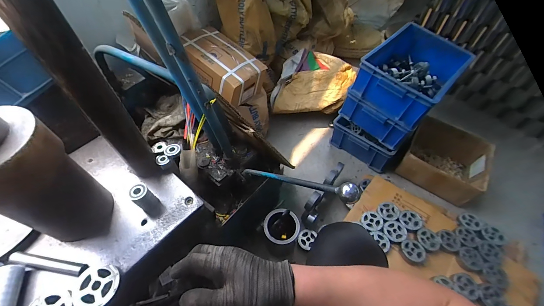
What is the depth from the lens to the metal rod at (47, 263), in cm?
47.5
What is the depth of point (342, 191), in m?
0.478
